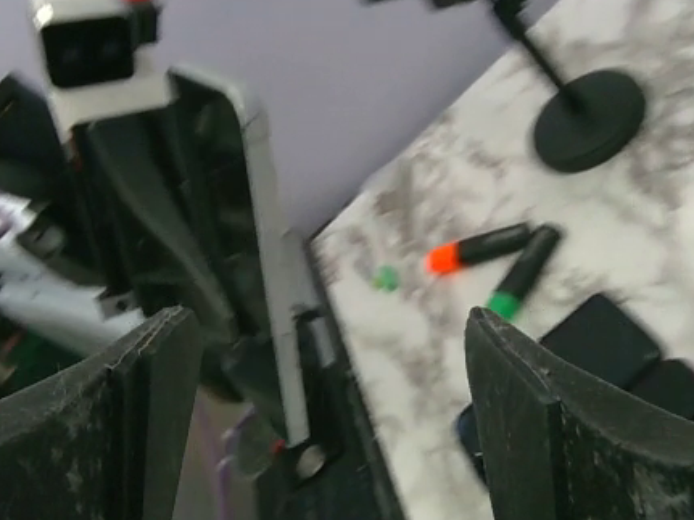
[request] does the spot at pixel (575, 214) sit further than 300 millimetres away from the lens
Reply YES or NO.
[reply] YES
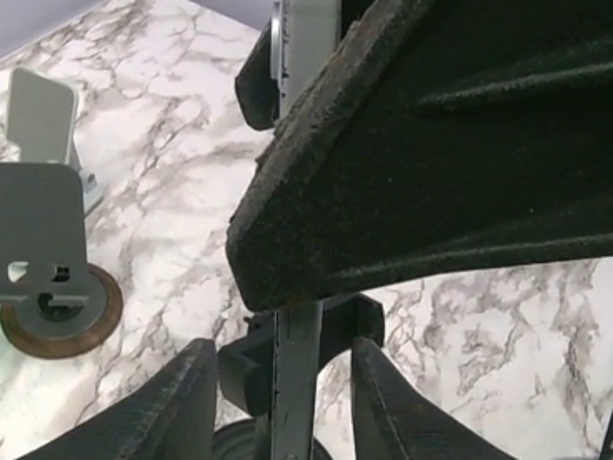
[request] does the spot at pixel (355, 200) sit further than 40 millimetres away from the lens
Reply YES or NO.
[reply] YES
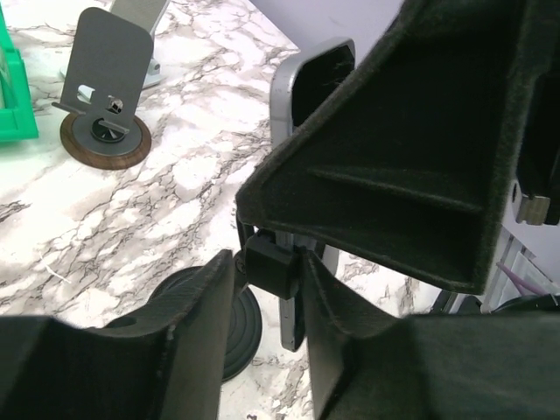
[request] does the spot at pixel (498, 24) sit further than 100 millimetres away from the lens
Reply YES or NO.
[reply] NO
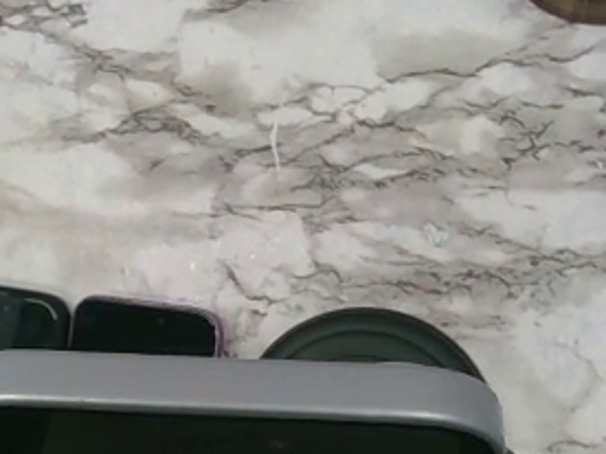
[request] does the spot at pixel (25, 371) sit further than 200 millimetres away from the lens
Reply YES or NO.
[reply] NO
